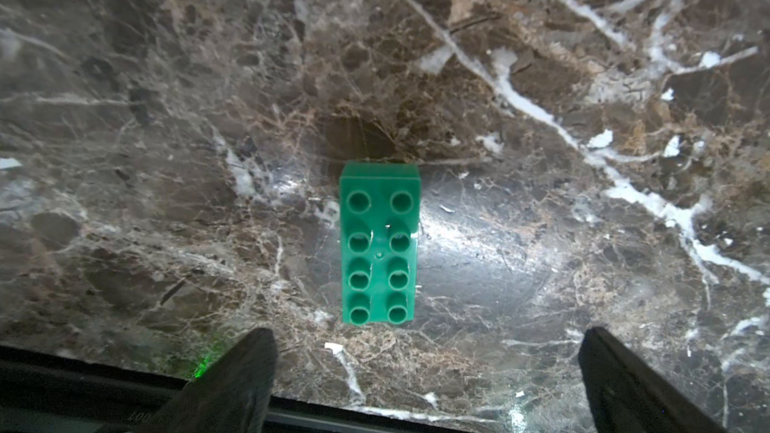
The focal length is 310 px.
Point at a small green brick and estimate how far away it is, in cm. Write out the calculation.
Position in the image: (379, 187)
Edge pixels: (341, 243), (416, 243)
Span in the image = 416 - 341 = 75 px
Real span ≈ 2.9 cm
Depth = focal length * real span / span in the image = 310 * 2.9 / 75 = 12.0 cm
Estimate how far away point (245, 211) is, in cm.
13.4
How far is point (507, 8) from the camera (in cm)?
12.4
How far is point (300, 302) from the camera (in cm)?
15.0
